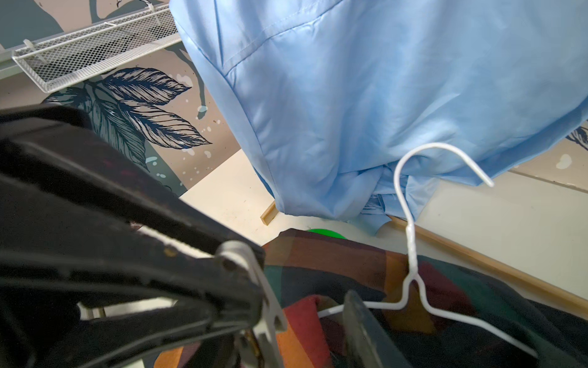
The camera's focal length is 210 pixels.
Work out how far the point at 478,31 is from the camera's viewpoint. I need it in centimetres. around 19.0 centimetres
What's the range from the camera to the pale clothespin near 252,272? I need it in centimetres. around 6.9 centimetres
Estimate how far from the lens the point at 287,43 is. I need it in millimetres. around 185 millimetres
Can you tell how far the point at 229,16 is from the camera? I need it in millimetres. around 164 millimetres
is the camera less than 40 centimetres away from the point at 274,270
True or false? true
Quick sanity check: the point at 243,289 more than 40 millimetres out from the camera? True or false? true
